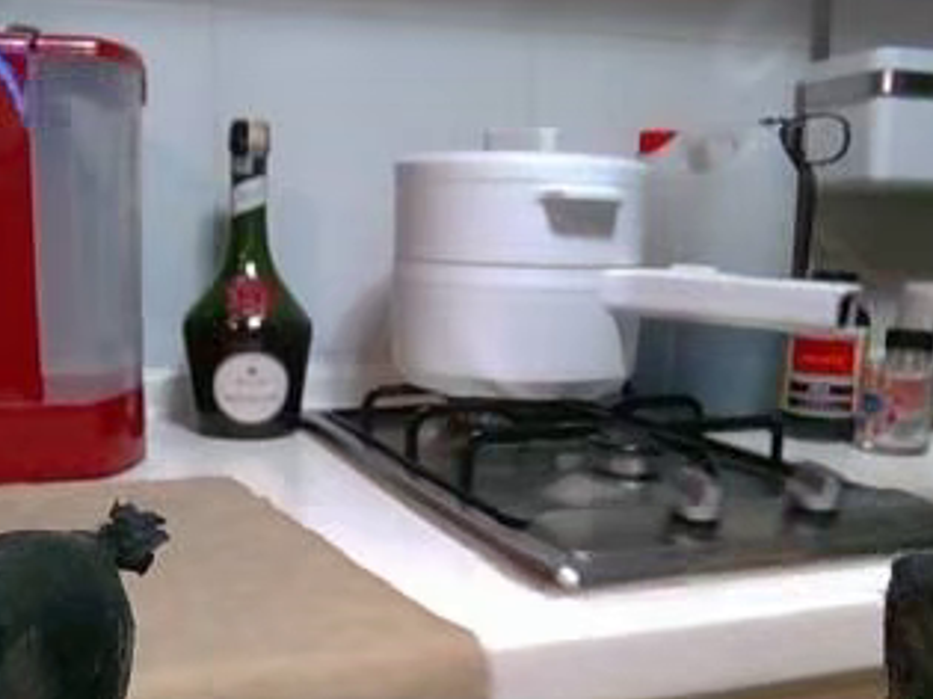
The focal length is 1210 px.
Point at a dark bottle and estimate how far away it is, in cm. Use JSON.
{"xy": [247, 327], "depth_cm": 89.1}
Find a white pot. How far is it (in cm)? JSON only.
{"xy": [525, 282], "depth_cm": 82.5}
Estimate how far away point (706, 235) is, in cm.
94.2
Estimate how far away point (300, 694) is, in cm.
46.3
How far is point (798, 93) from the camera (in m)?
1.137
